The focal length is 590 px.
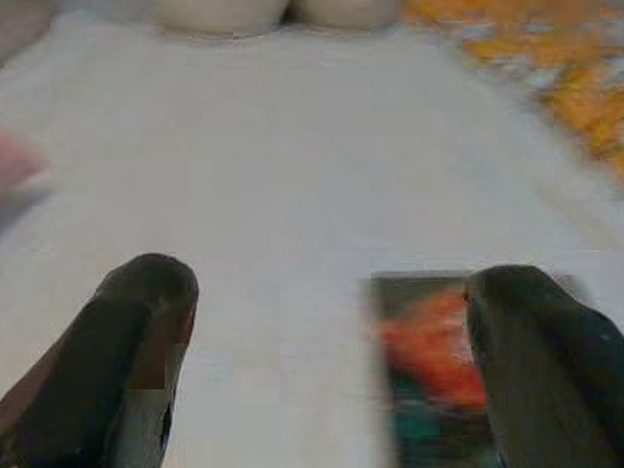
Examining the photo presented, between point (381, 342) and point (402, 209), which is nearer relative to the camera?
point (381, 342)

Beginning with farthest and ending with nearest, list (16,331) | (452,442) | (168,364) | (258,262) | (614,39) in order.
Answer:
(614,39) > (258,262) > (16,331) > (452,442) > (168,364)

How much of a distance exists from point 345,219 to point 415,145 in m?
0.192

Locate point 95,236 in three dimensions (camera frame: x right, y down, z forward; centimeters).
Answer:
(-17.4, 0.3, 46.3)

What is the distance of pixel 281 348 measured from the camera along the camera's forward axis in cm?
36.0

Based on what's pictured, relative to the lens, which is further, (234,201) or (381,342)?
(234,201)

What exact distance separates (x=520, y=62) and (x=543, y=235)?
0.499 m

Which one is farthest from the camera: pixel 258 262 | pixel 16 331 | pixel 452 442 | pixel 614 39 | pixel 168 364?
pixel 614 39

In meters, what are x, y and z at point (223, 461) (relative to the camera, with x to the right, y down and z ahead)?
(-0.044, 0.114, 0.292)

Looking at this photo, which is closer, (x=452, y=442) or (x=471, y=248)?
(x=452, y=442)

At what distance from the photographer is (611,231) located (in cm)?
50.4

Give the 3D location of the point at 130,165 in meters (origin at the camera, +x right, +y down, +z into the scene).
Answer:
(-0.182, -0.068, 0.582)

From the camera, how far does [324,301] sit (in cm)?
40.1

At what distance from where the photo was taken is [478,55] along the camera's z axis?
37.61 inches

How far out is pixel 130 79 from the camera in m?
0.825

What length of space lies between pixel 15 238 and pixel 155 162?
0.575 ft

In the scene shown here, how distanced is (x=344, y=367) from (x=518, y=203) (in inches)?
10.96

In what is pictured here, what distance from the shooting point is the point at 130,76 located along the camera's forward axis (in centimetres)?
83.1

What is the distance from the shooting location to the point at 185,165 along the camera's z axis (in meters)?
0.588

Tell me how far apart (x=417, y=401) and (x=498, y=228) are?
0.734 feet

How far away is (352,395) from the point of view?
32.8cm

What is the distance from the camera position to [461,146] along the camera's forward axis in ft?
2.133

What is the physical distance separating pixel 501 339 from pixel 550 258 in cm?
39.8
